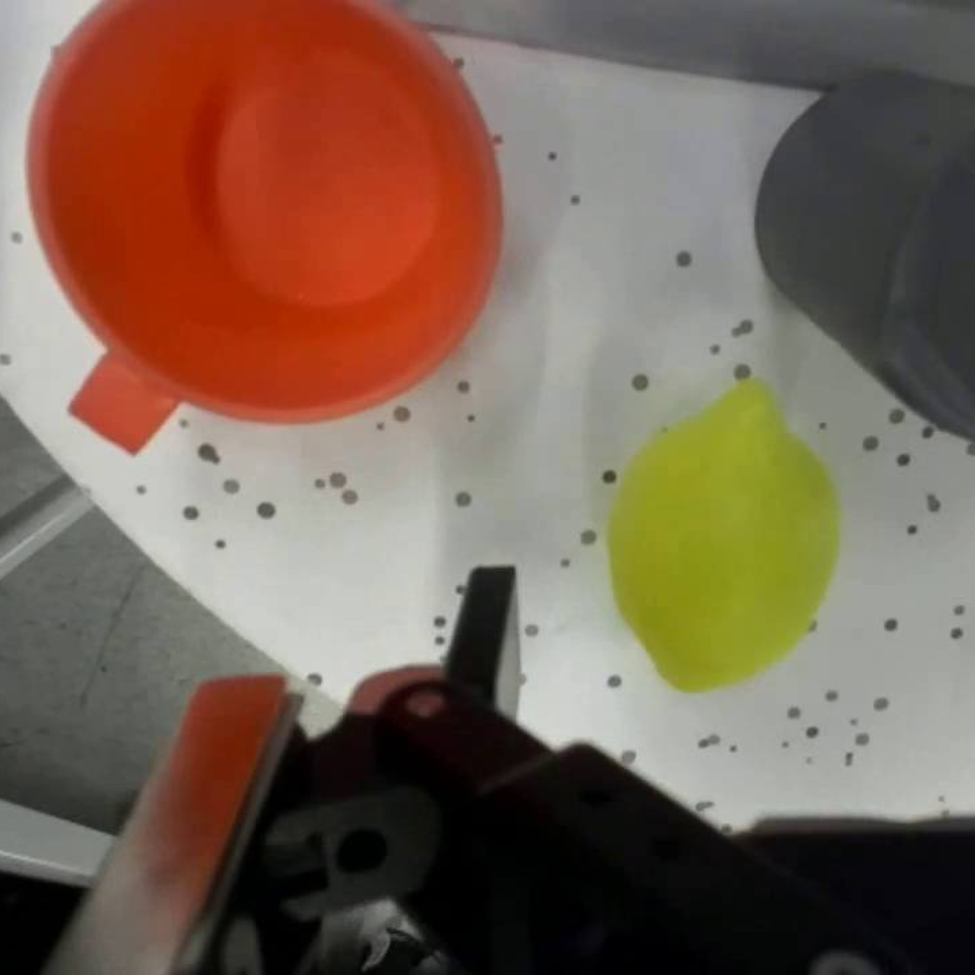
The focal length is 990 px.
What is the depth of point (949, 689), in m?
0.217
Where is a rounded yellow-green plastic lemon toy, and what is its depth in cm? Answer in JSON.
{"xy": [723, 532], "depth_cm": 18.2}
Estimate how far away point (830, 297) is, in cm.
13.5
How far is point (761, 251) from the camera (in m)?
0.171
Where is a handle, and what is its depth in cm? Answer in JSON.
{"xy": [121, 404], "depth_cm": 14.3}
